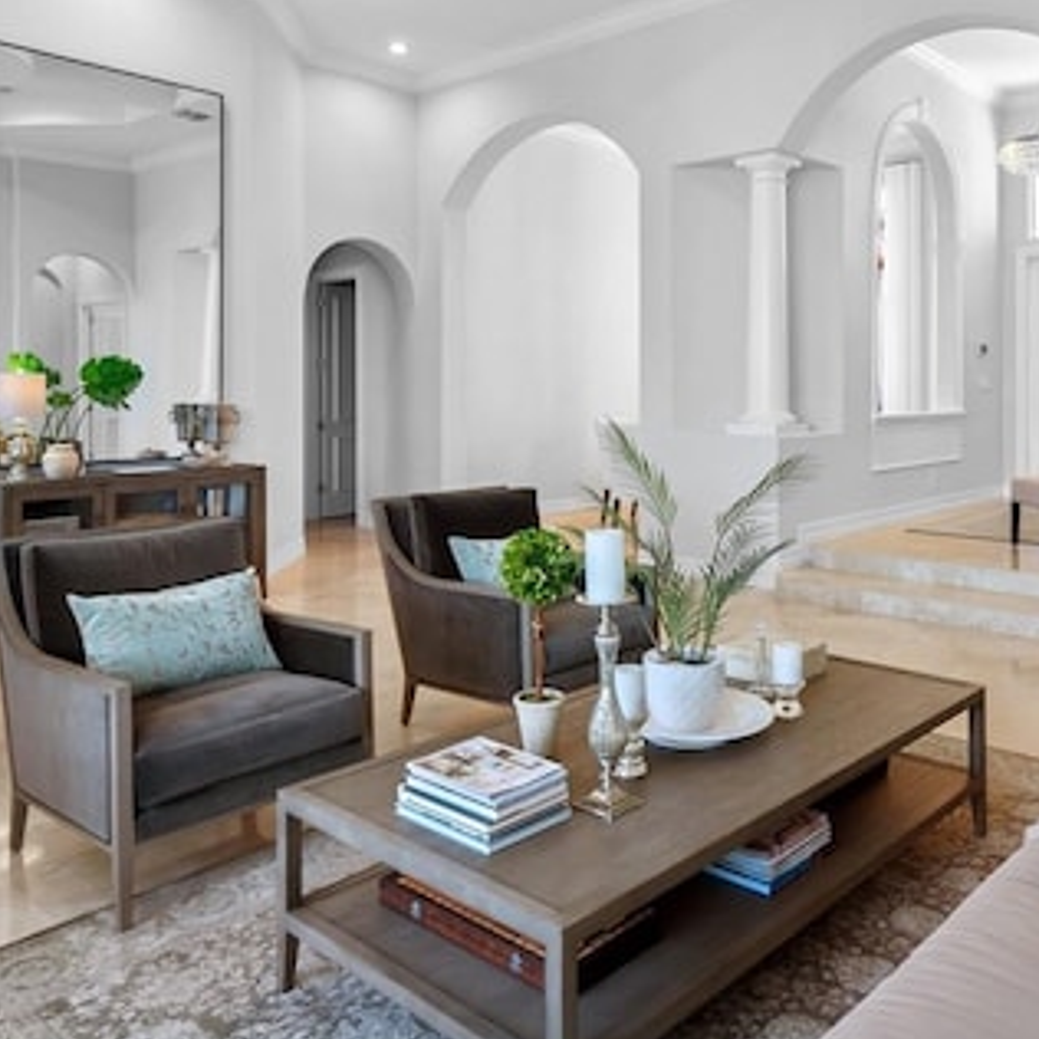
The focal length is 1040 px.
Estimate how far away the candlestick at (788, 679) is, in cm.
275.2
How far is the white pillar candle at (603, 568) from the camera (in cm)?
204.3
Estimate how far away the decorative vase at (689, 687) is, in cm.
235.5
